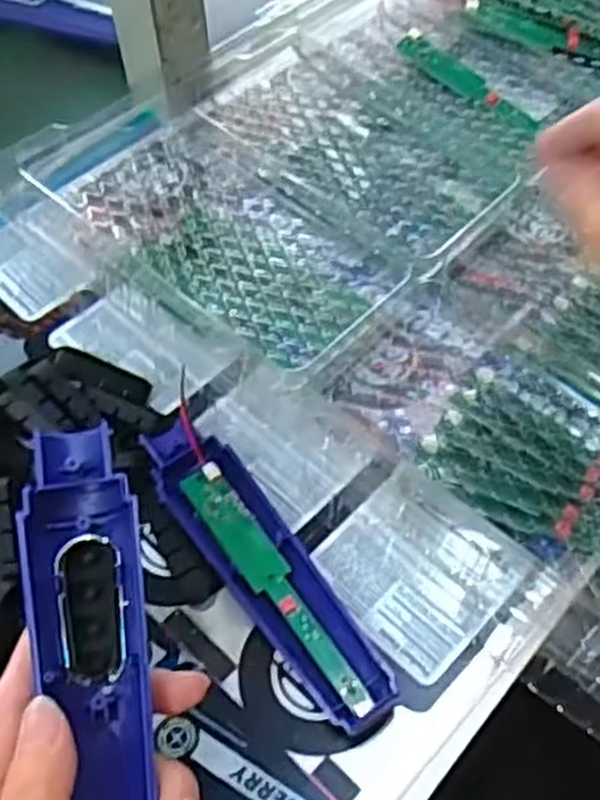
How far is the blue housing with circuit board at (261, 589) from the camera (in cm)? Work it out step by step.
Endpoints: (164, 431), (381, 725)
Physical size: about 16.9 cm
Size in the image = sqrt((381 - 164)^2 + (725 - 431)^2) = 365 px
Focal length: about 840 px
Depth = focal length * physical size / size in the image = 840 * 16.9 / 365 = 38.9 cm
